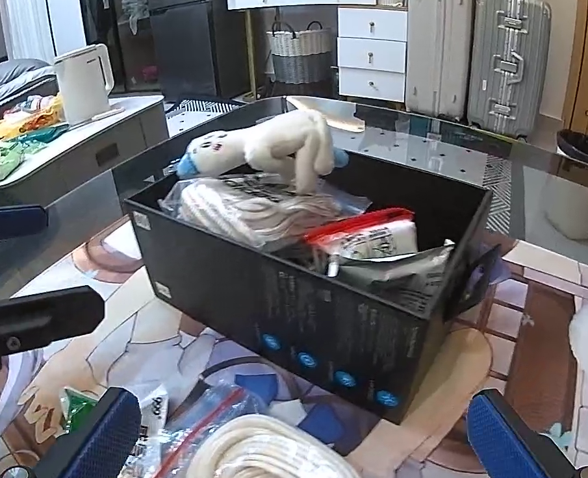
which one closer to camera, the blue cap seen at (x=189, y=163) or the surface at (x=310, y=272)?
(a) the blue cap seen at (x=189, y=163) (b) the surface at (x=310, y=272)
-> (b) the surface at (x=310, y=272)
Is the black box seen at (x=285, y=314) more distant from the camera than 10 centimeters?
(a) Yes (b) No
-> (a) Yes
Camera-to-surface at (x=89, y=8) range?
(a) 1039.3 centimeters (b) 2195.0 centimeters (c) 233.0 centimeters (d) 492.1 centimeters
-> (c) 233.0 centimeters
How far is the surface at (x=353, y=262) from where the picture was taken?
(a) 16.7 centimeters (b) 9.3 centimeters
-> (a) 16.7 centimeters
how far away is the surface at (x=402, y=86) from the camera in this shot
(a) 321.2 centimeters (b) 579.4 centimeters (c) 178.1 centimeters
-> (c) 178.1 centimeters
